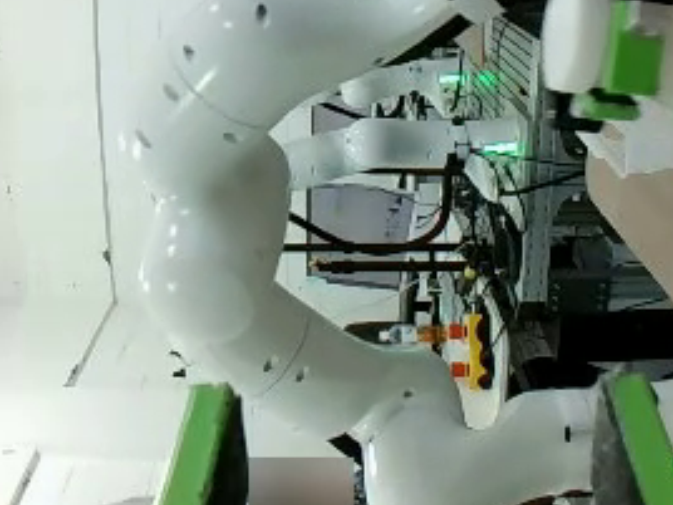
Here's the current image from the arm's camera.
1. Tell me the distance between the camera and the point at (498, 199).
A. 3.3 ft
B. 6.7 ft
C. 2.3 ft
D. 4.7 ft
B
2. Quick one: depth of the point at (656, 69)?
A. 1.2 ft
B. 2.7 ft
A
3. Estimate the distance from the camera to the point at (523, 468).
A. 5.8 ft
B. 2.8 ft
B
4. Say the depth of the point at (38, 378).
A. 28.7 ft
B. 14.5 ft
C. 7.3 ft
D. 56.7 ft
B
